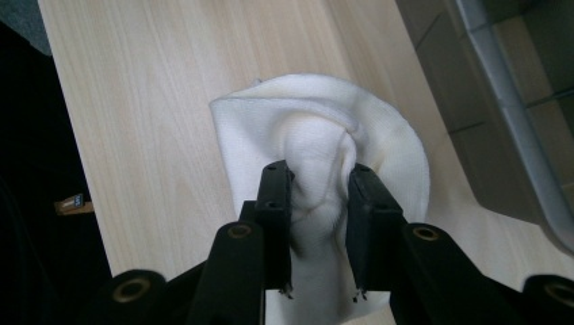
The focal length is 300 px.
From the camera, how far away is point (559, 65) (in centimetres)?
17.5

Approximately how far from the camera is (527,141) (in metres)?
0.112

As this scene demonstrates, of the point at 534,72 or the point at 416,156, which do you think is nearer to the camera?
the point at 416,156

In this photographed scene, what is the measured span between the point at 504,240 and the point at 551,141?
0.226 feet

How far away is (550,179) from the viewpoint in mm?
109

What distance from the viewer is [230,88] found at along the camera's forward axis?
0.208 meters

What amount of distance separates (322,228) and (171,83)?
6.82 inches

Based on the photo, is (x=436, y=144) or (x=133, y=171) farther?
(x=133, y=171)

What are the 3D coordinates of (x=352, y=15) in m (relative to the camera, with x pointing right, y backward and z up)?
(0.045, -0.201, 0.100)

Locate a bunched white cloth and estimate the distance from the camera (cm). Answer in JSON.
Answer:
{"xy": [325, 136], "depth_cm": 9.1}

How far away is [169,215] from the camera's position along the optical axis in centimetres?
21.0

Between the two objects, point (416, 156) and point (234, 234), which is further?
point (416, 156)

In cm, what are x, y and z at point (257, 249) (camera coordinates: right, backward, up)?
(-0.6, -6.2, -1.8)

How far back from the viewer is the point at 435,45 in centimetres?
16.2

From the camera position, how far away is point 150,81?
215 millimetres

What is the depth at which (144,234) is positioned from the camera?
211mm

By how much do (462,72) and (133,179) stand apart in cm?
21.8

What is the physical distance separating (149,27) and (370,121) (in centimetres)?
19.7
